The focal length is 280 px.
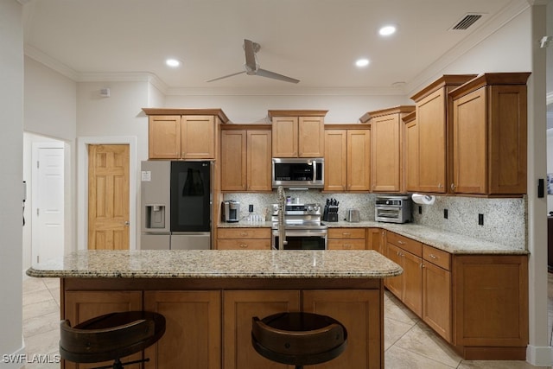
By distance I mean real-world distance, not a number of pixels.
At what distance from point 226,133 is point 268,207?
4.42 ft

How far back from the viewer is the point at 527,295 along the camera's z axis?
229cm

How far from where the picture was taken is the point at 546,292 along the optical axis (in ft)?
7.38

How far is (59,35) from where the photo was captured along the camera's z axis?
2.96 metres

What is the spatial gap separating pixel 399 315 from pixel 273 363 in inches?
84.6

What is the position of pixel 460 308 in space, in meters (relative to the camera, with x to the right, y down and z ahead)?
(1.55, 1.04, 2.36)

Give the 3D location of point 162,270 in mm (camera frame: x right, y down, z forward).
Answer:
(-624, 475, 1541)

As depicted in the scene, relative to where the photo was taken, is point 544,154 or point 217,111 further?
point 217,111

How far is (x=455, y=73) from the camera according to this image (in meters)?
3.27

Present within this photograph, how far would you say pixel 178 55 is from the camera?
3406mm

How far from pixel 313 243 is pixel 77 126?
12.1 ft

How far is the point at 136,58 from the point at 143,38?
21.4 inches

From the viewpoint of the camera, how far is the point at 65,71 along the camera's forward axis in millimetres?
3723

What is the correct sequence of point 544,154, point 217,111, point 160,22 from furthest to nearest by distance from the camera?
point 217,111 → point 160,22 → point 544,154

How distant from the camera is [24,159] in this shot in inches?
182

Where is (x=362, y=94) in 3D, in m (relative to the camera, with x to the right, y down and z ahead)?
(1.40, -1.46, 4.56)

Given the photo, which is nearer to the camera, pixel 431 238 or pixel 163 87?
pixel 431 238

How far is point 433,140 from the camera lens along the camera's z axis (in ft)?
9.73

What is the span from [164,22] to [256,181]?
2338 mm

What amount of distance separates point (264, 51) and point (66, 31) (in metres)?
2.06

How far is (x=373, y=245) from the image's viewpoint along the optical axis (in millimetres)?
3902

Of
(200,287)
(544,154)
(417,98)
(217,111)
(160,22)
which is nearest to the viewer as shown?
(200,287)

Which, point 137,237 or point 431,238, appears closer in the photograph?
point 431,238
